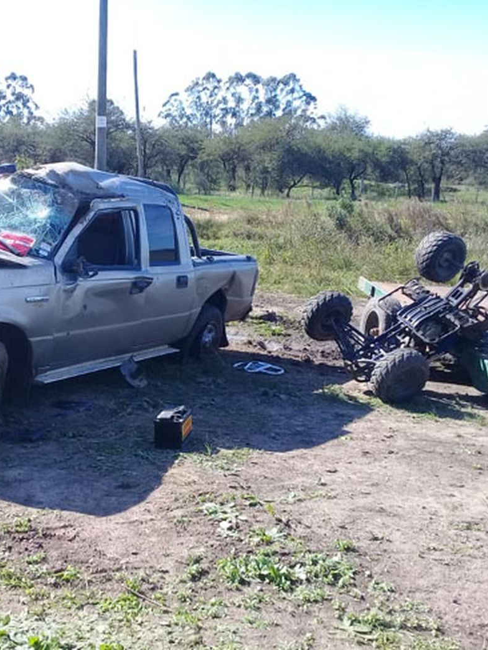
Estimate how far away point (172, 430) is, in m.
6.082
